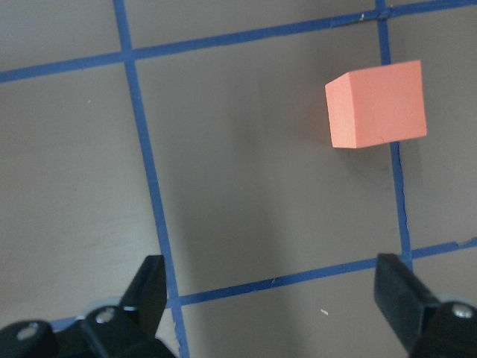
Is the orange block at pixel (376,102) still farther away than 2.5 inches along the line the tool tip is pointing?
yep
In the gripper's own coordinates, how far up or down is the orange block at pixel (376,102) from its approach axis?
up 2.8 inches
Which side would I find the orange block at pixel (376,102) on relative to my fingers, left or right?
right
